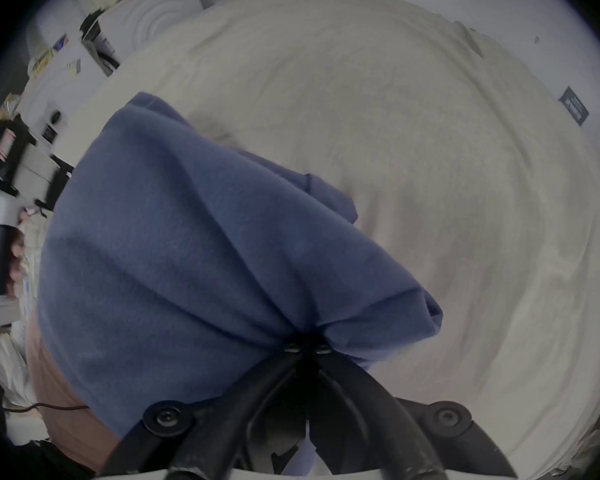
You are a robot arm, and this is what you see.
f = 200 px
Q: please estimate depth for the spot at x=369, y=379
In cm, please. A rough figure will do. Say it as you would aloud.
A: six centimetres
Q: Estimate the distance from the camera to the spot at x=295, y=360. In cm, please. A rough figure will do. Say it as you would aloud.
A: eight centimetres
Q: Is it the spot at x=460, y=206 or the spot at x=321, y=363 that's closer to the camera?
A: the spot at x=321, y=363
